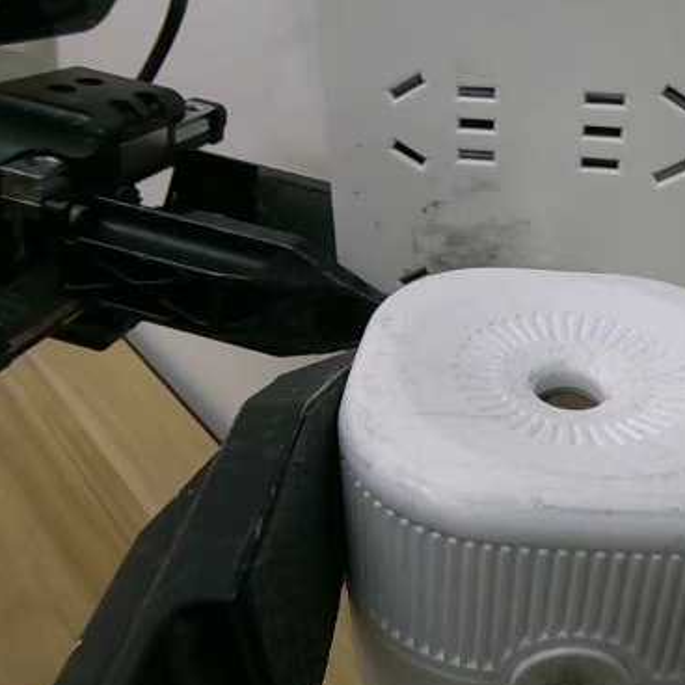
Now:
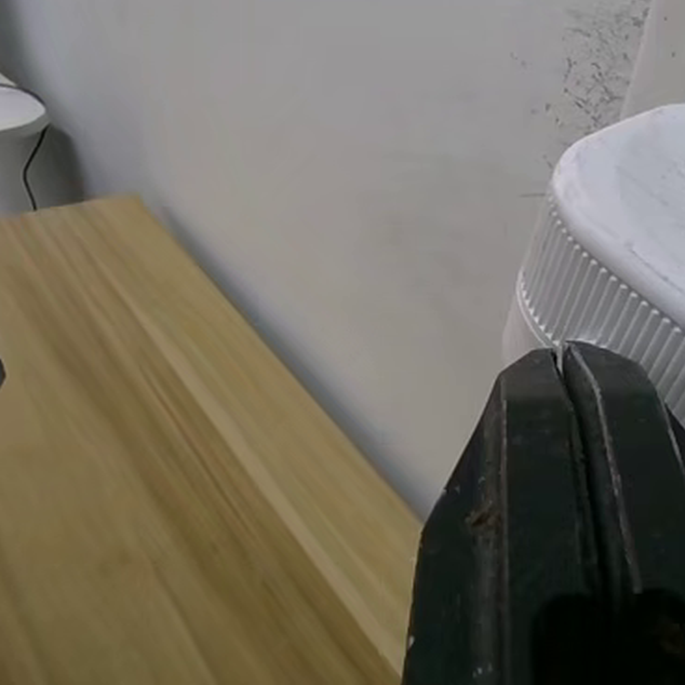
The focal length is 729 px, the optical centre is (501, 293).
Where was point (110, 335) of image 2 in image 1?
[20, 397]
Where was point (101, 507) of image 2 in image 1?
[6, 558]
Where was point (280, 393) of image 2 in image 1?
[180, 441]
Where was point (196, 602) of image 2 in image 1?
hidden
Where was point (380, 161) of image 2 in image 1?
hidden
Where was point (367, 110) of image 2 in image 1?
hidden
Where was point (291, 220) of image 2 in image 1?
hidden
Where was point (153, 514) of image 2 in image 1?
[56, 561]
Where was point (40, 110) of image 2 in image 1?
out of view
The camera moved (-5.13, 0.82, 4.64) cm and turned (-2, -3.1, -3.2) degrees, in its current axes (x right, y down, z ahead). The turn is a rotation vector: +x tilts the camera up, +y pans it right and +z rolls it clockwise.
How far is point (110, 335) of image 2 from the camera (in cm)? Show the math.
Same point in image 1: (20, 397)
Lens distortion: too large to triangulate
Estimated depth ~ 42.0 cm
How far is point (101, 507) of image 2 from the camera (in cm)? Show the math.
Same point in image 1: (6, 558)
Lens distortion: too large to triangulate
Estimated depth ~ 33.0 cm
